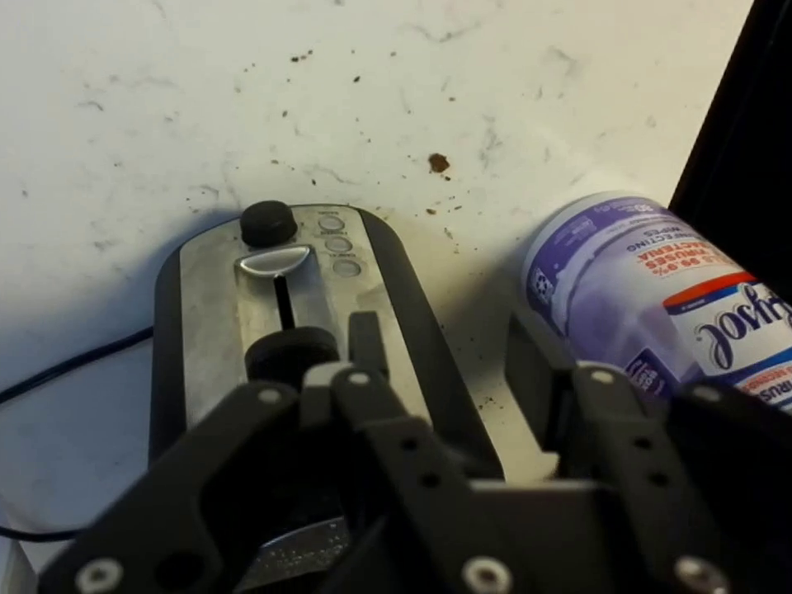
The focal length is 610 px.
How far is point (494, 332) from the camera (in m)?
0.455
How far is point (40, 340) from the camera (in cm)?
37.5
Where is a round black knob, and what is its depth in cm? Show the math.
Location: (266, 221)
Edges: (240, 228), (294, 219)
Span in the image = sqrt((294 - 240)**2 + (228 - 219)**2) = 55 px
Real span ~ 2.8 cm
Depth = focal length * real span / span in the image = 610 * 2.8 / 55 = 31.1 cm
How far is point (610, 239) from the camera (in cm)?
36.0
